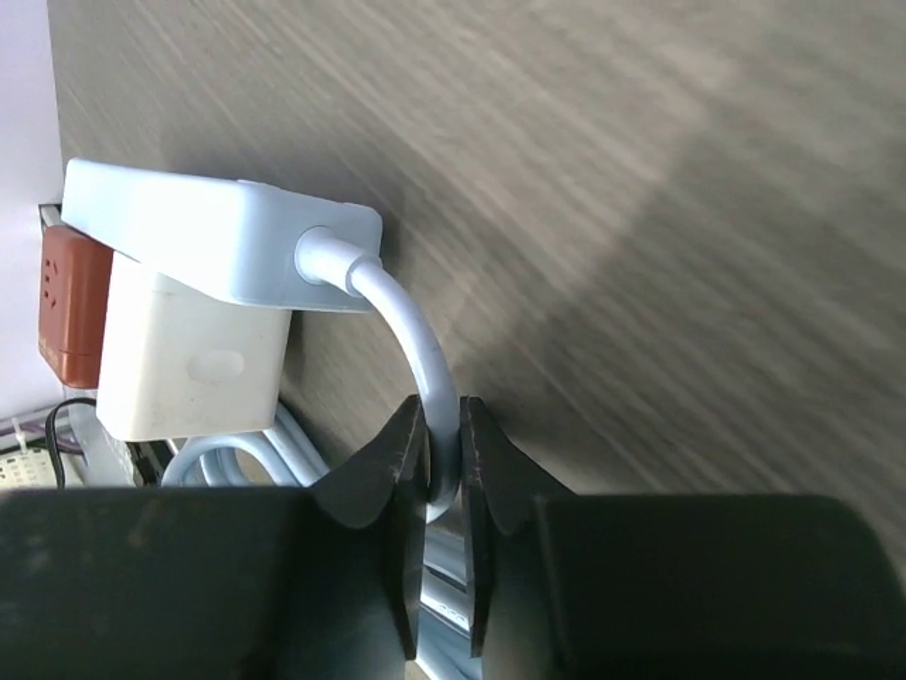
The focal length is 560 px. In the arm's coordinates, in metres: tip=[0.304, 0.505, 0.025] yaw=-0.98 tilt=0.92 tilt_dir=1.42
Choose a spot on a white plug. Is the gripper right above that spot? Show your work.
White plug: at (191, 361)
Spot straight below the gripper: (456, 401)
Offset right in the picture ≈ -0.075 m
Offset up in the picture ≈ 0.003 m
Picture right, in the arm's axes = (cos(yaw), sin(yaw)) = (cos(-0.98), sin(-0.98)) = (0.557, -0.830)
Picture up, in the arm's axes = (-sin(yaw), cos(yaw)) = (0.830, 0.557)
Move = offset right · picture right + offset up · picture up = -0.075 · (0.557, -0.830) + 0.003 · (0.830, 0.557) = (-0.039, 0.064) m
New position = tip + move = (0.304, 0.505) + (-0.039, 0.064) = (0.265, 0.569) m
Length of the move = √((-0.039)² + 0.064²) = 0.075 m
Lined up (within 0.02 m)? 0.075 ≥ 0.02, so no
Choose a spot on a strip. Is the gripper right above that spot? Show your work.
Strip: at (198, 234)
Spot straight below the gripper: (456, 401)
Offset right in the picture ≈ -0.038 m
Offset up in the picture ≈ 0.046 m
Picture right, in the arm's axes = (cos(yaw), sin(yaw)) = (cos(-0.98), sin(-0.98)) = (0.557, -0.830)
Picture up, in the arm's axes = (-sin(yaw), cos(yaw)) = (0.830, 0.557)
Move = offset right · picture right + offset up · picture up = -0.038 · (0.557, -0.830) + 0.046 · (0.830, 0.557) = (0.017, 0.057) m
New position = tip + move = (0.304, 0.505) + (0.017, 0.057) = (0.321, 0.562) m
Length of the move = √(0.017² + 0.057²) = 0.059 m
Lined up (within 0.02 m)? 0.059 ≥ 0.02, so no
